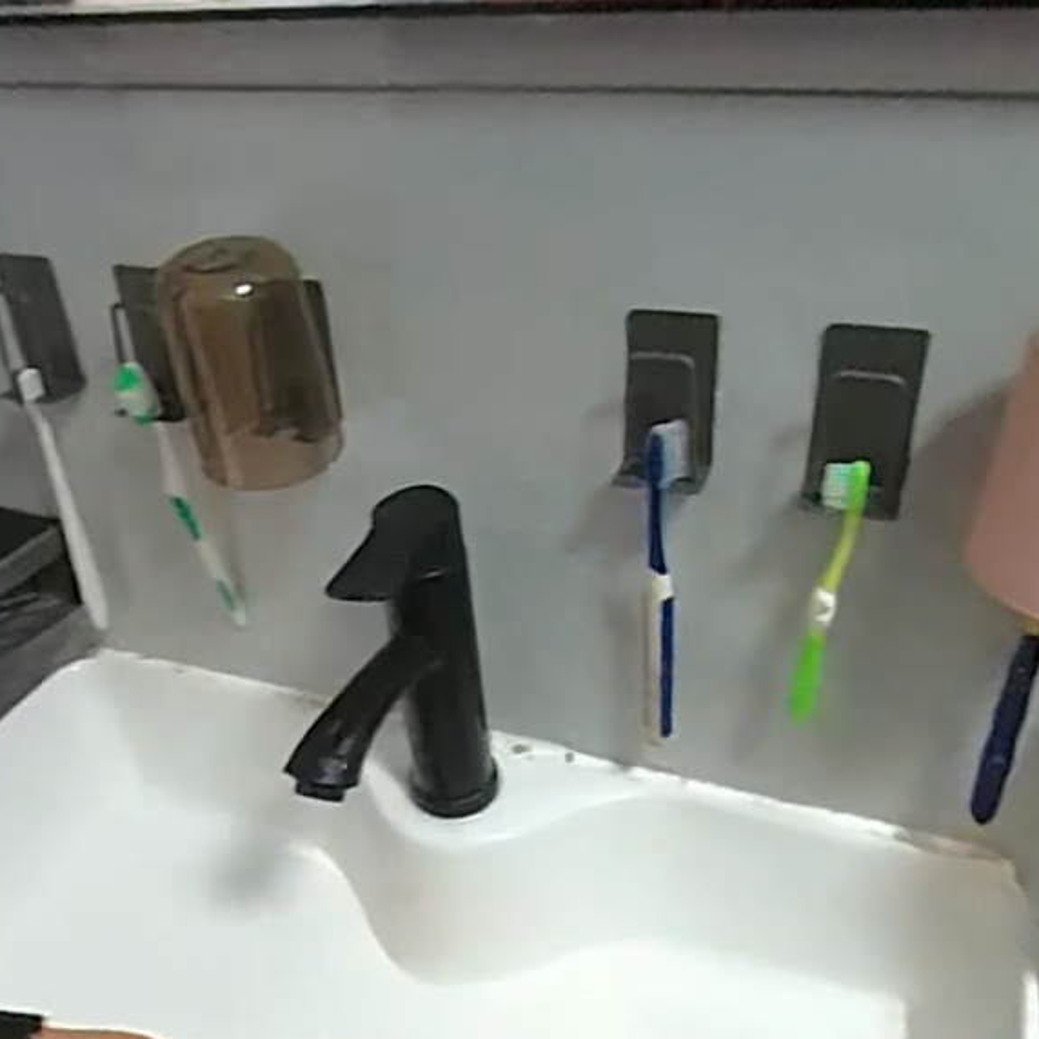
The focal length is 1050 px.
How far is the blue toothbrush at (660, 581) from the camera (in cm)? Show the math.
Edges: (666, 421), (664, 742)
Actual size parallel to the image plane ≈ 15.4 cm
Size in pixels = √((666 - 664)² + (742 - 421)²) = 321 px
Depth = focal length × actual size / size in pixels = 1050 × 15.4 / 321 = 50.4 cm
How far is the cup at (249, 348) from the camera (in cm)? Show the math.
Edges: (225, 236), (280, 488)
Actual size parallel to the image plane ≈ 12.3 cm
Size in pixels = √((280 - 225)² + (488 - 236)²) = 258 px
Depth = focal length × actual size / size in pixels = 1050 × 12.3 / 258 = 50.1 cm
